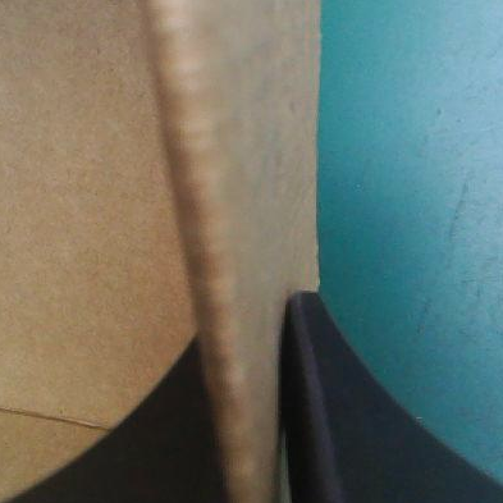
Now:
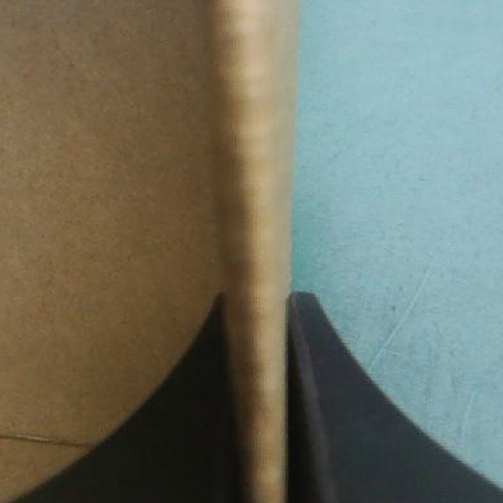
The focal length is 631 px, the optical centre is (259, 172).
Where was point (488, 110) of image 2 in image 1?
out of view
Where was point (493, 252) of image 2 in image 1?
out of view
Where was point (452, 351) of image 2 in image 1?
out of view
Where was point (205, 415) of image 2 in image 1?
on the gripper
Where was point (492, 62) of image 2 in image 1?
out of view
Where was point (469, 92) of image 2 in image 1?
out of view
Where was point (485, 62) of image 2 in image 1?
out of view
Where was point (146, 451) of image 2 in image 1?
on the gripper
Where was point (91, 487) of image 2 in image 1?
on the gripper
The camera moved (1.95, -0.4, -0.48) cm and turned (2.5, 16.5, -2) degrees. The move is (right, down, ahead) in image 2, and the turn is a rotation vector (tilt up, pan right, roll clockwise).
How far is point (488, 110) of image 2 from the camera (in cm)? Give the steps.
Match in image 1: out of view, so can't triangulate
Depth by eye ~ 33.3 cm
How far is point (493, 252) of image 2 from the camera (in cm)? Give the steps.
Match in image 1: out of view, so can't triangulate
Depth by eye ~ 30.8 cm
